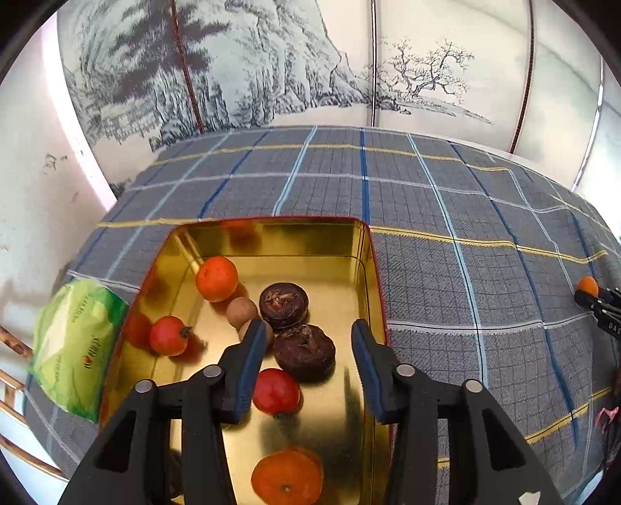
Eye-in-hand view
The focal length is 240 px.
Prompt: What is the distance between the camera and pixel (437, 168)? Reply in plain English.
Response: 338 millimetres or so.

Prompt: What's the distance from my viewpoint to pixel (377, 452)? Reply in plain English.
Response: Around 109 millimetres.

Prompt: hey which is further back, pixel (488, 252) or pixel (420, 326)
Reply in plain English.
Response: Pixel (488, 252), it's more distant.

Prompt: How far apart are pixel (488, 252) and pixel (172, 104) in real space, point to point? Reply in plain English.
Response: About 788 millimetres apart.

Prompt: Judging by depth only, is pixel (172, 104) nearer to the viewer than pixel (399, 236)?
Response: No

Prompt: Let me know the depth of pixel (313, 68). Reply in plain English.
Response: Approximately 458 millimetres.

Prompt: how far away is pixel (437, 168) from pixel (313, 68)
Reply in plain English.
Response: approx 408 millimetres

